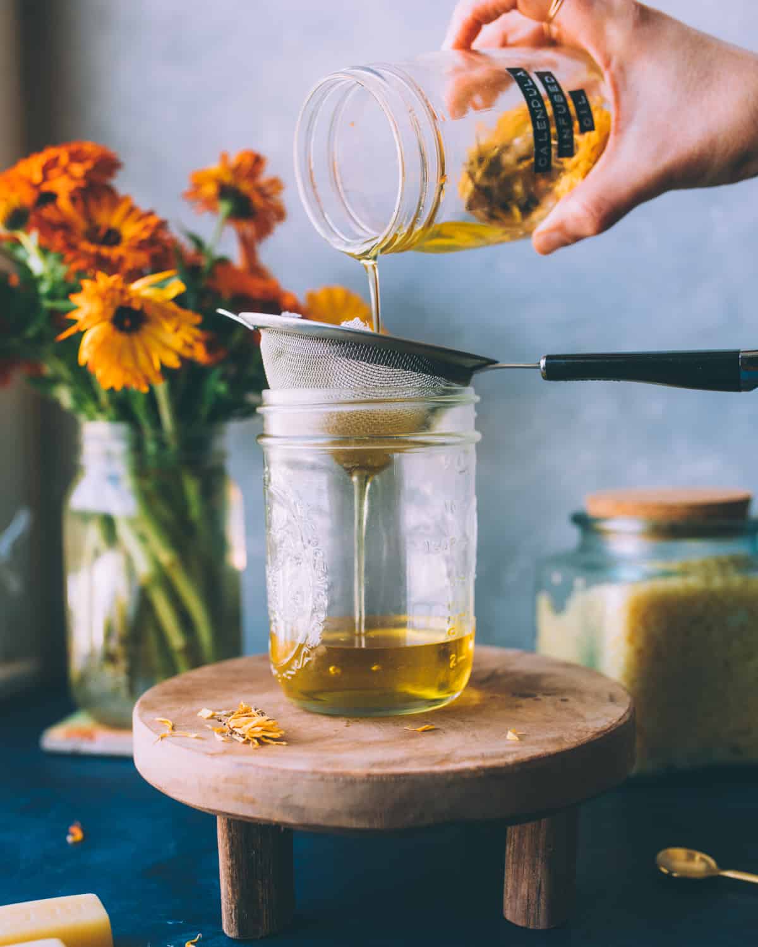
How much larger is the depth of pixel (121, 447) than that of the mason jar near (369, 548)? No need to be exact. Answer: 12cm
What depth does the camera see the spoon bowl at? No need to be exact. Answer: 62cm
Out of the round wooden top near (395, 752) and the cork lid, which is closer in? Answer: the round wooden top
